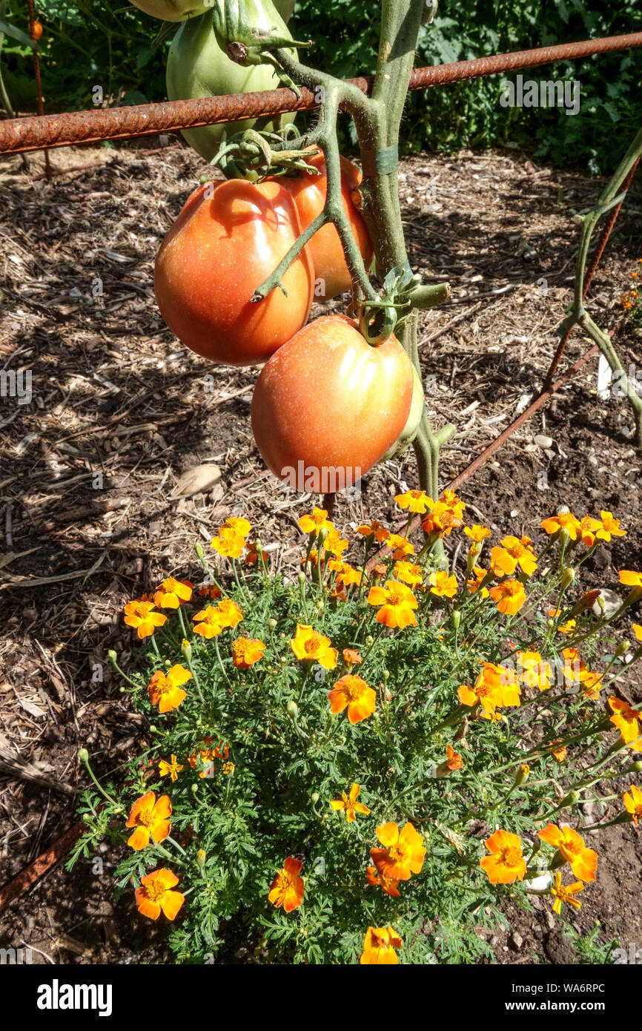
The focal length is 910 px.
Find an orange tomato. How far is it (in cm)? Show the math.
Position in the image: (232, 272)
Opposite edges: (226, 363), (238, 179)
Span in the image = sqrt((238 - 226)^2 + (363 - 179)^2) = 184 px
True span: about 7.5 cm
Distance from the camera = focal length * true span / span in the image = 910 * 7.5 / 184 = 37.1 cm
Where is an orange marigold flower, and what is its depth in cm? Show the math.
Position in the image: (572, 850)
Opposite edges: (547, 824), (594, 878)
Span in the image = sqrt((594 - 547)^2 + (878 - 824)^2) = 72 px
True span: about 3.4 cm
Distance from the camera = focal length * true span / span in the image = 910 * 3.4 / 72 = 43.0 cm
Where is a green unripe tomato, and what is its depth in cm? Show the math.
Position in the image: (221, 72)
Opposite edges: (202, 156), (247, 0)
Span in the image = sqrt((247 - 202)^2 + (156 - 0)^2) = 162 px
True span: about 7.1 cm
Distance from the camera = focal length * true span / span in the image = 910 * 7.1 / 162 = 39.9 cm
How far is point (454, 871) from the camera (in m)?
0.473
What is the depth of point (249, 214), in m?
0.371
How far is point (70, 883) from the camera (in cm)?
58.6
